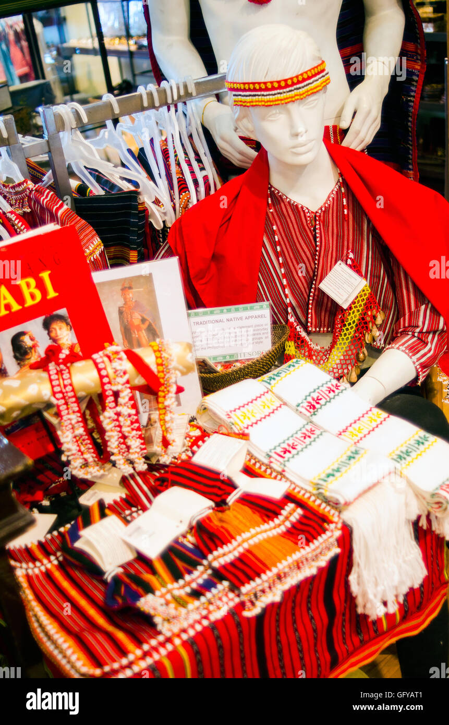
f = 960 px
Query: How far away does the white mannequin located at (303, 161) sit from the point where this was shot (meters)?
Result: Approximately 1.60 meters
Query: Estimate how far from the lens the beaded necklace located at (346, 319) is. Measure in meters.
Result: Approximately 1.70 meters
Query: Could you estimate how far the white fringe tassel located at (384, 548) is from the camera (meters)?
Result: Approximately 1.35 meters
